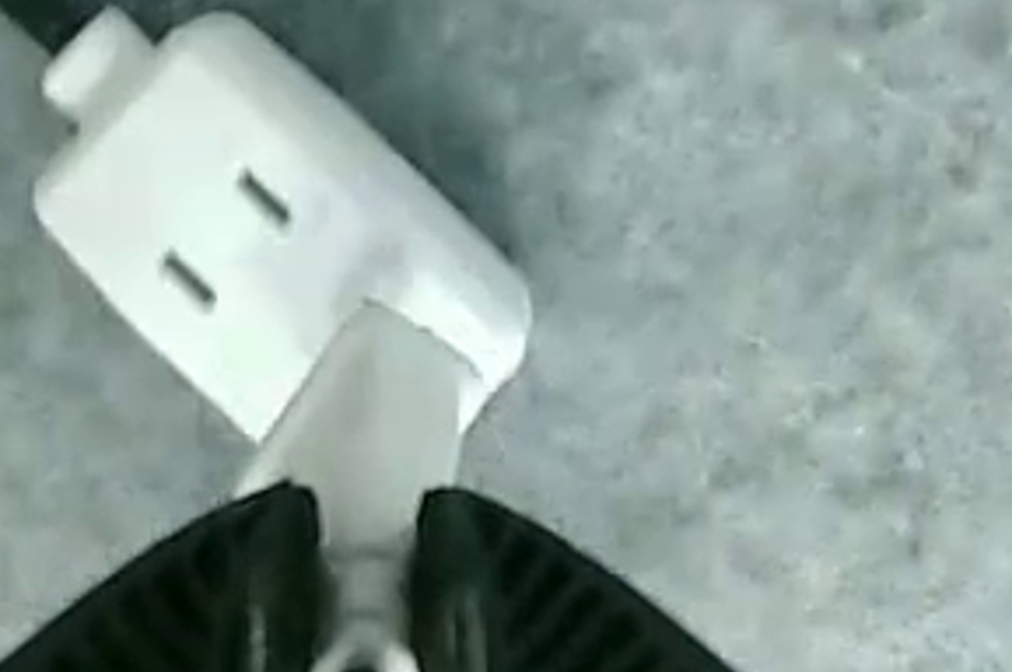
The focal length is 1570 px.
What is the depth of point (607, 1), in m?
0.172
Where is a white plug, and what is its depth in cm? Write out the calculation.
Pixel: (225, 201)
Edges: (159, 353), (370, 128)
Size in the image = sqrt((370 - 159)^2 + (353 - 128)^2) = 308 px
Actual size ≈ 3.3 cm
Depth = focal length * actual size / size in the image = 1570 * 3.3 / 308 = 16.8 cm
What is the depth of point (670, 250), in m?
0.181
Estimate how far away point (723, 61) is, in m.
0.174
